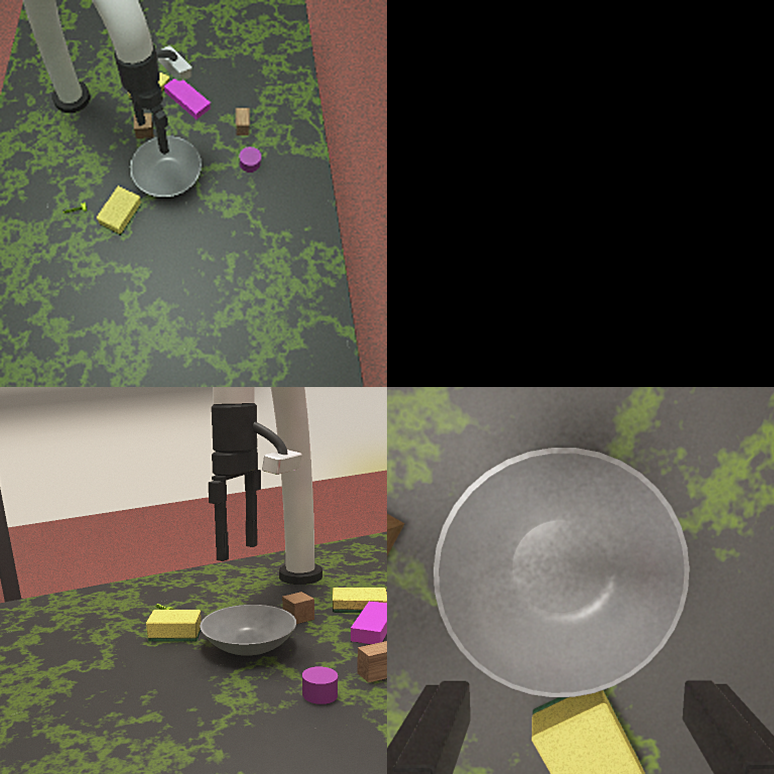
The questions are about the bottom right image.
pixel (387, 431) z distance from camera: 25.7 centimetres
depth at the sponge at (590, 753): 28.5 centimetres
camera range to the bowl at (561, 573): 28.7 centimetres
